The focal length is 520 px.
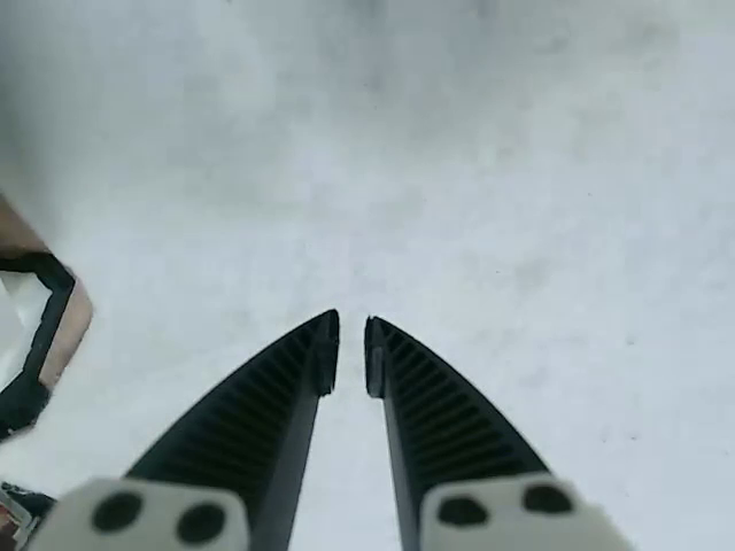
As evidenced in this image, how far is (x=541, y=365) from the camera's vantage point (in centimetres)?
19.3

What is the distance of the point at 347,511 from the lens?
22.9cm

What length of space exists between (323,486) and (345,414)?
0.04 meters

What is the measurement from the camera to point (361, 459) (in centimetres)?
21.5

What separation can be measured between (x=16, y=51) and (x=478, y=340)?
0.585 ft

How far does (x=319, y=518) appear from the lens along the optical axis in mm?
233

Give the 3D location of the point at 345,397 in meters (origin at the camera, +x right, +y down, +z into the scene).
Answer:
(-0.013, 0.048, 0.205)

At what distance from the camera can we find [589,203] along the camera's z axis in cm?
16.6

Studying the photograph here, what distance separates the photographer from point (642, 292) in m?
0.18

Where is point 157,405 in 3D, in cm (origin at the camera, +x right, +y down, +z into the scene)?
(-9.1, 5.4, 21.6)

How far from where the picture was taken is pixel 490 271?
7.03 inches

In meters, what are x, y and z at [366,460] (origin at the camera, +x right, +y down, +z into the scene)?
(-0.004, 0.077, 0.216)

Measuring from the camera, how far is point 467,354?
192 mm

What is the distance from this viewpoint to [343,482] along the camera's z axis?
22.1 centimetres
